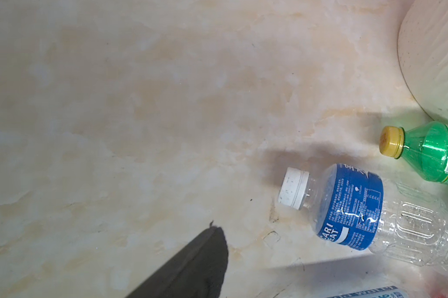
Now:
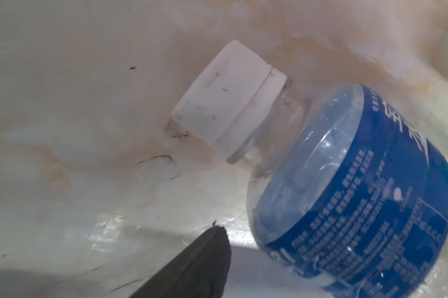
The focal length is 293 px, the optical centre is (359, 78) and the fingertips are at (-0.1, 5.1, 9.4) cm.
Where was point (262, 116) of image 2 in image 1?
[304, 190]
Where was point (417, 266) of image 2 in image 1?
[374, 211]
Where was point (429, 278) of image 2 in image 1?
[382, 216]
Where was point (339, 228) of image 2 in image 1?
[341, 205]
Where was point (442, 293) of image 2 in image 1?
[389, 221]
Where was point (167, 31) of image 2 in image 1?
[259, 179]
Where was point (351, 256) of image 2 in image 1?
[349, 215]
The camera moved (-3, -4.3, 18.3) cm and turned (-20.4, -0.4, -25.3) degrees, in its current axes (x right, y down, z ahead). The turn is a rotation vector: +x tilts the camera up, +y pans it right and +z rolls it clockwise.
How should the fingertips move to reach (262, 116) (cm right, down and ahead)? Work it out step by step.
Match in image 1: (304, 190)
Lens distortion: small, but non-square pixels can throw off triangulation
Estimated depth: about 8.7 cm
Right of the camera = (x - centre x) * depth / focal length = (262 - 359) * 8.7 / 293 = -2.9 cm
Down from the camera = (y - centre y) * depth / focal length = (116 - 78) * 8.7 / 293 = 1.1 cm
Offset = (right, down, depth) - fingertips = (-2.9, 1.1, 8.7) - (-0.1, 5.1, 9.4) = (-2.8, -4.0, -0.7) cm
If I closed now, would that point be between the fingertips? no
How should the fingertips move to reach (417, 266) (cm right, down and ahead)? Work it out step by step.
Match in image 1: (374, 211)
Lens distortion: small
Corrected for the turn = (374, 211) rotated by (20.4, 0.4, 25.3) degrees = (343, 96)
Shift in y = 96 - 266 = -170 px
Pixels from centre = 96 - 78 = 18 px
Depth = (focal length * move down - pixels from centre * move ahead) / shift = (293 * (-4.3) - 18 * 18.3) / (-170) = (-1259.9 - 329.4) / (-170) = -1589.3 / (-170) = 9.3 cm
Right of the camera: about 1.9 cm
Down from the camera: about 5.6 cm
Offset = (right, down, depth) - fingertips = (1.9, 5.6, 9.3) - (-0.1, 5.1, 9.4) = (2.0, 0.5, -0.1) cm
If I closed now, would that point be between the fingertips? yes
